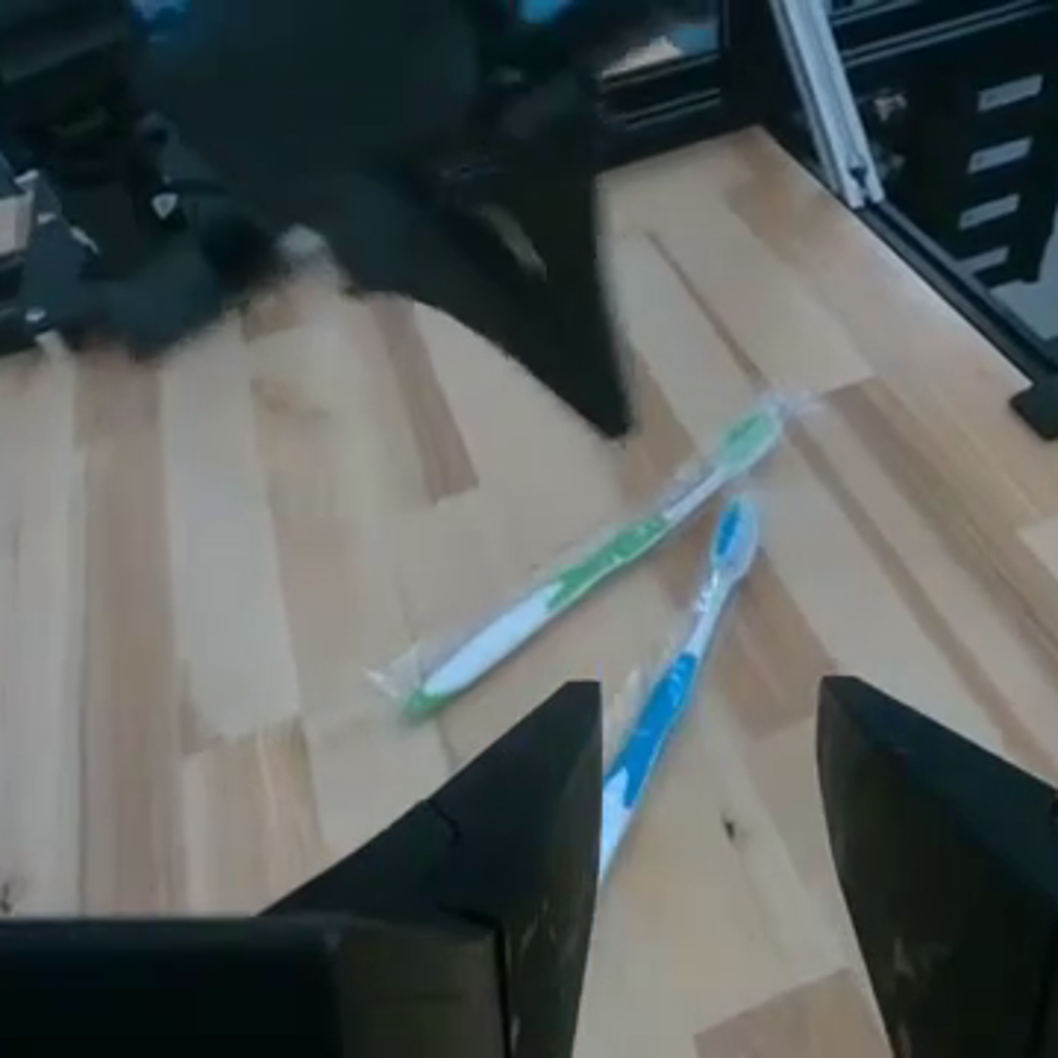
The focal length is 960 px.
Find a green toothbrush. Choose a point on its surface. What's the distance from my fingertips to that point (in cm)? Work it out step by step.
Where the fingertips would meet: pixel (720, 704), depth ≈ 11.0 cm
Green toothbrush: pixel (753, 436), depth ≈ 39.8 cm
Ahead = object depth - fingertip depth = 39.8 - 11.0 = 28.8 cm
Right of the fingertips ≈ 4.1 cm
Down from the fingertips ≈ -6.1 cm
Distance = √(ahead² + right² + down²) = √(28.8² + 4.1² + (-6.1)²) = 29.7 cm
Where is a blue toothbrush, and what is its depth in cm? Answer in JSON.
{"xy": [733, 545], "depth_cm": 36.1}
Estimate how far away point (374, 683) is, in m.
0.341
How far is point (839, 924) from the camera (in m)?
0.269
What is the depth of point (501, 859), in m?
0.065
